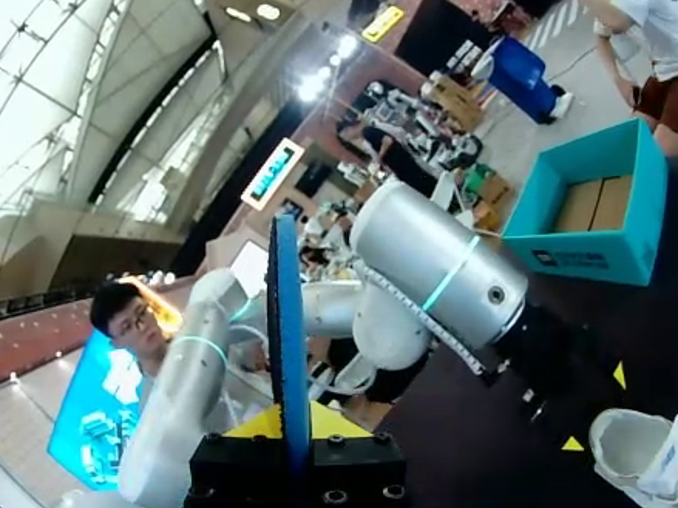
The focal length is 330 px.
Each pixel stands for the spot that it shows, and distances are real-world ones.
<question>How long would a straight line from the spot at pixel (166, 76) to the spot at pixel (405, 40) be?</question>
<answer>181 in</answer>
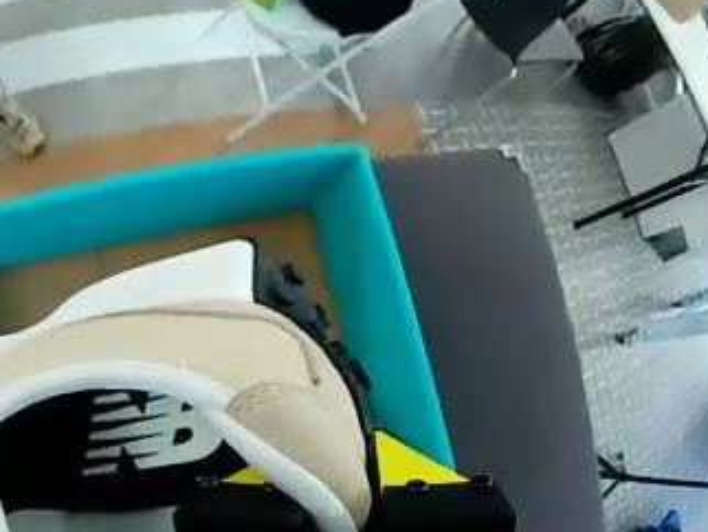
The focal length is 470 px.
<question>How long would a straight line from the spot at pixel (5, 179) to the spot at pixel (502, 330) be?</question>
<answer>50 in</answer>
